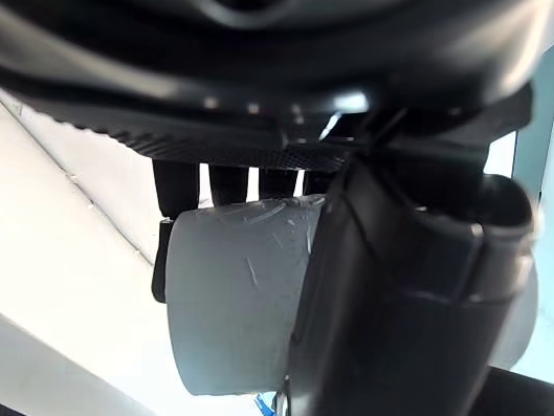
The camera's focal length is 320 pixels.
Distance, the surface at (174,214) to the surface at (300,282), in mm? 69 mm.
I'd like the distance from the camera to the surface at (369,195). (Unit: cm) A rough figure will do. 5 cm.
